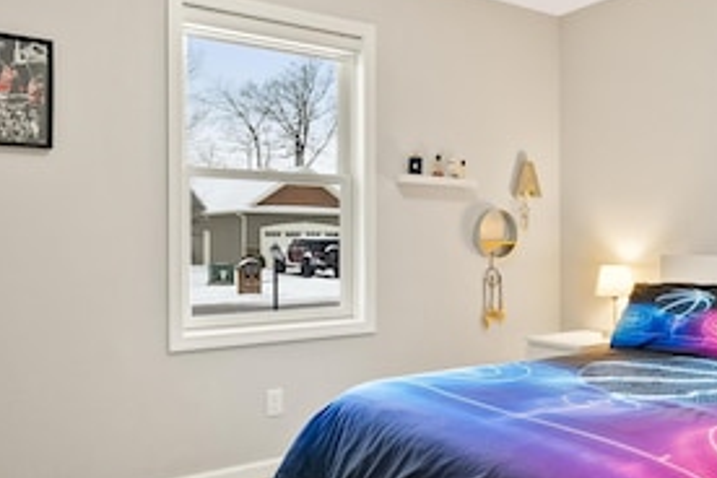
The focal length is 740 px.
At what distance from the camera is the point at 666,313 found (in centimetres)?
313

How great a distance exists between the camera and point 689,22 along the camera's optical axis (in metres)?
3.65

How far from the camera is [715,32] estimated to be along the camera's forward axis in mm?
3516

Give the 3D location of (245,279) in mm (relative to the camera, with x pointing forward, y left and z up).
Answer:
(3649, 518, -192)

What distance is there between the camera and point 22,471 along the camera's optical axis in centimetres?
299

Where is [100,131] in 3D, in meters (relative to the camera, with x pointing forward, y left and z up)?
(3.13, 1.02, 0.44)

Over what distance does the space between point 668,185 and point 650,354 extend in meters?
1.15

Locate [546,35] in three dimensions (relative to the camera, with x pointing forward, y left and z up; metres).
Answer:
(4.45, -1.19, 1.27)

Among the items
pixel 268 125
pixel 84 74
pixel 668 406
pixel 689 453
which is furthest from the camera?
pixel 268 125

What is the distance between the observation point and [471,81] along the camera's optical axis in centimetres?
413

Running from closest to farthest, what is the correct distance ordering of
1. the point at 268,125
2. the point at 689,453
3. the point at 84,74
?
1. the point at 689,453
2. the point at 84,74
3. the point at 268,125

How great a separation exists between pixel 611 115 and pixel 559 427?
8.74 ft

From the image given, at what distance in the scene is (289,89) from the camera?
3713mm

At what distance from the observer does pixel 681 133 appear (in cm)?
370

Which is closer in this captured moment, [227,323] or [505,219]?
[227,323]

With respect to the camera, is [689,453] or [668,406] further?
[668,406]

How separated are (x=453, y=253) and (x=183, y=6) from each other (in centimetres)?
185

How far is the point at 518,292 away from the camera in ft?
14.2

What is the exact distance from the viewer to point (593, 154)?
424 centimetres

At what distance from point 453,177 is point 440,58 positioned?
66cm

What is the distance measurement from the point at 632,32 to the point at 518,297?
1.66 meters

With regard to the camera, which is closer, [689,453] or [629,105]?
[689,453]

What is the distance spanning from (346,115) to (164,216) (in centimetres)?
109
